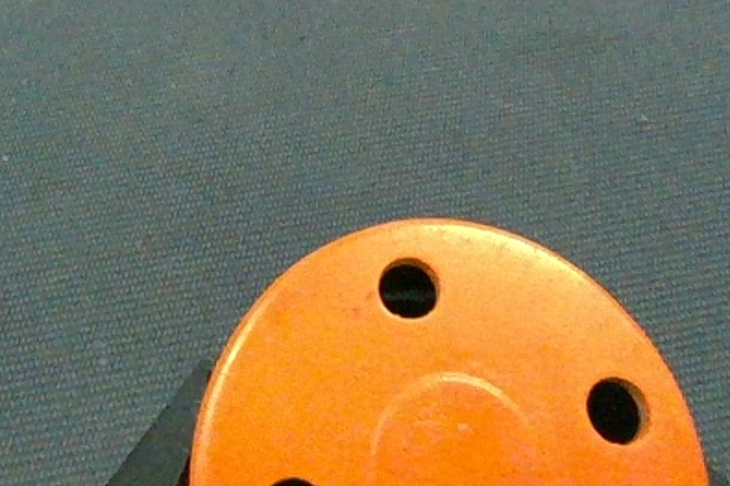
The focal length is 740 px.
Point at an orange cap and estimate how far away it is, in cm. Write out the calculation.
Position in the image: (440, 418)
Endpoints: (202, 411), (688, 411)
Size in pixels = 688 - 202 = 486 px
True size ≈ 4.5 cm
Distance from the camera = focal length · true size / size in pixels = 740 · 4.5 / 486 = 6.9 cm
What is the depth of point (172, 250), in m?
0.22
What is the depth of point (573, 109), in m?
0.24
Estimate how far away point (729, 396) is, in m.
0.19
